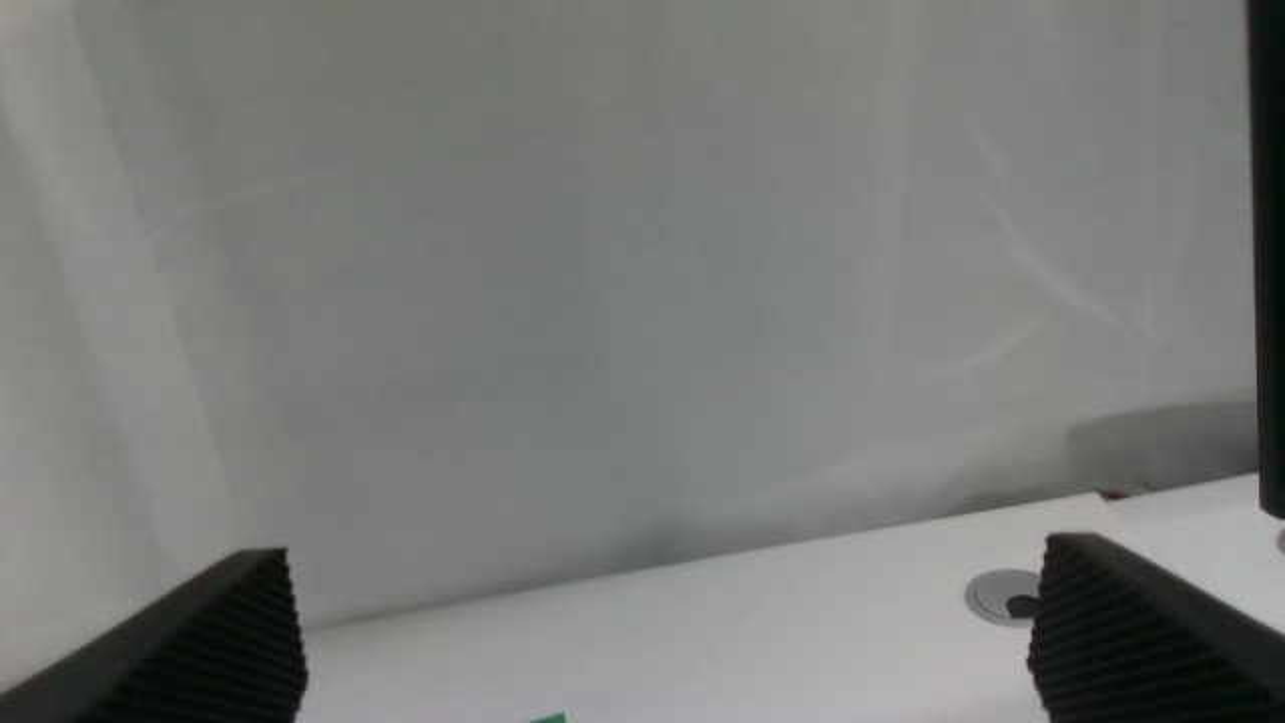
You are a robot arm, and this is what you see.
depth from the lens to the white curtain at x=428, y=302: 22 inches.
